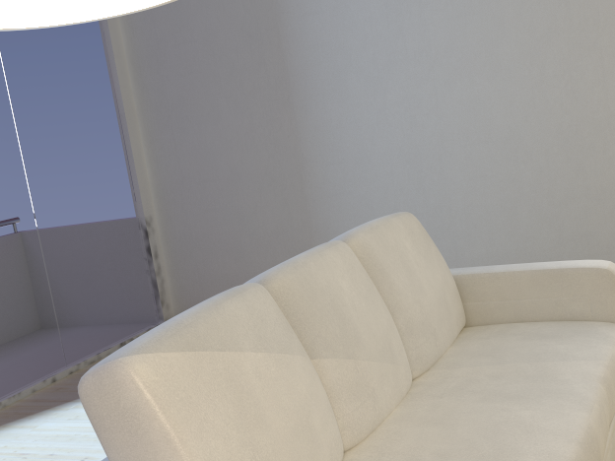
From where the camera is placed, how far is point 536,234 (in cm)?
499

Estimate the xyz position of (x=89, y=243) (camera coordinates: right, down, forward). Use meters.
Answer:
(-1.36, 0.08, 5.39)

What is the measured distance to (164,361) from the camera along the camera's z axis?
1.74m

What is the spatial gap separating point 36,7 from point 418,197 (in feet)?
15.6

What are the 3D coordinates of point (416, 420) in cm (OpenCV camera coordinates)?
(30, 52, 237)

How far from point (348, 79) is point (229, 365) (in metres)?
3.63

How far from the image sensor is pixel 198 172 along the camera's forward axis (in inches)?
229

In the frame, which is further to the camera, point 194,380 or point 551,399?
point 551,399

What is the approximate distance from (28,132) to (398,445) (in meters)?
3.51

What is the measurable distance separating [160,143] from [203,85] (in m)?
0.52

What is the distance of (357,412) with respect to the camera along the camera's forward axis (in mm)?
2289

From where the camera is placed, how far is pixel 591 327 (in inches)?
120

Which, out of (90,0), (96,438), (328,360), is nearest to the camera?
(90,0)

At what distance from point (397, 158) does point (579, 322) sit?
2285mm

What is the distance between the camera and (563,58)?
478cm

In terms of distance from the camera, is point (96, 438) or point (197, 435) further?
point (96, 438)

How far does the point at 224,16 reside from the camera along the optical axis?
218 inches

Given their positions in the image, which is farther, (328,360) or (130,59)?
(130,59)

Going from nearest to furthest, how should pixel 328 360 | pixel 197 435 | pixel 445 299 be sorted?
pixel 197 435, pixel 328 360, pixel 445 299

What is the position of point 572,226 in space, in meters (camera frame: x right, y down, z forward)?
(1.46, -0.02, 4.90)

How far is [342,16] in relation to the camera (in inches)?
206

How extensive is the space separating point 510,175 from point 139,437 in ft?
12.1

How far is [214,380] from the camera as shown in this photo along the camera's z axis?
1.81 meters
